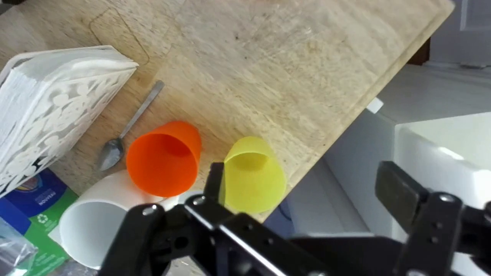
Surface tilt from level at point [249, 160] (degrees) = 6
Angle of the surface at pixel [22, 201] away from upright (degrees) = 4
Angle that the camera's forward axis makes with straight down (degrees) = 20
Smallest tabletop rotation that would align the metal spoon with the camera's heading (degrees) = 39
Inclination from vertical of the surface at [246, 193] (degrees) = 5
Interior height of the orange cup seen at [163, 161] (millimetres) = 84
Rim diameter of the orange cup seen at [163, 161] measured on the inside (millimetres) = 69
